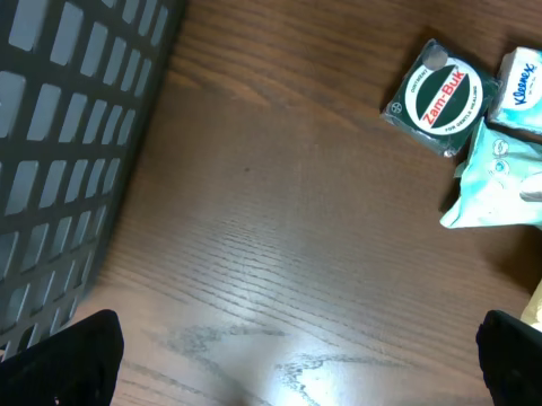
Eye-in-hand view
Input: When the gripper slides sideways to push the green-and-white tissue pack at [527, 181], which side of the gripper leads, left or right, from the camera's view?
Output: Right.
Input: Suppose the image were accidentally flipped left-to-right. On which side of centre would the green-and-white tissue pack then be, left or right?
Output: Left.
